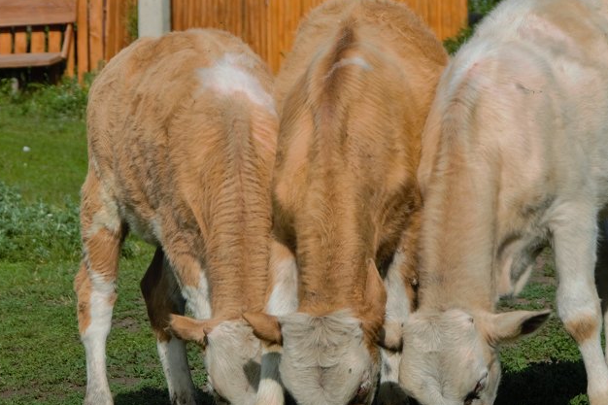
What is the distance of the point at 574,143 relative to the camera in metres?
7.59

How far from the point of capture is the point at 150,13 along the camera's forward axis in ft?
70.9

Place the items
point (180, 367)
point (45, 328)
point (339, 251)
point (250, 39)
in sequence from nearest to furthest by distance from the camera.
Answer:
point (339, 251) → point (180, 367) → point (45, 328) → point (250, 39)

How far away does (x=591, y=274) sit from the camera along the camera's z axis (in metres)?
7.54

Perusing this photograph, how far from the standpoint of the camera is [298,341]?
6718 millimetres

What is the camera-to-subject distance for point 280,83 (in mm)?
8567

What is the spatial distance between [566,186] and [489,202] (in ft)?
1.91

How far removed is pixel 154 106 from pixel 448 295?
2.40 metres

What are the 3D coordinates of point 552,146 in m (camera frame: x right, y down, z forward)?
(1.34, -0.30, 7.45)

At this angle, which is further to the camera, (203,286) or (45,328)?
(45,328)

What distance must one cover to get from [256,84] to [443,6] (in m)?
15.0

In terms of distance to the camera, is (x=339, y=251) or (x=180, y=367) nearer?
(x=339, y=251)

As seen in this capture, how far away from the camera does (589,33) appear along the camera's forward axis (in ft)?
27.2

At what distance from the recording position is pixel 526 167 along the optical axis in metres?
7.29

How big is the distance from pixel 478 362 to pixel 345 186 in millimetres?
1116

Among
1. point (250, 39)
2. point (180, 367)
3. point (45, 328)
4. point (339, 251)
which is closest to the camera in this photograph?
point (339, 251)

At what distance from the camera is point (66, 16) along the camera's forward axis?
2215cm

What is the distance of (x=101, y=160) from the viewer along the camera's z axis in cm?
898

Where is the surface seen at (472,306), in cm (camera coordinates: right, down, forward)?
(86, 53, 700)

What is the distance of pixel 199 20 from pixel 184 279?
1552 centimetres

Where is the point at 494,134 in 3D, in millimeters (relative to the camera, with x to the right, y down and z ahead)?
(1007, -358, 7297)

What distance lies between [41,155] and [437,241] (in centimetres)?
1159

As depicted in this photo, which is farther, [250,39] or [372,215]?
[250,39]
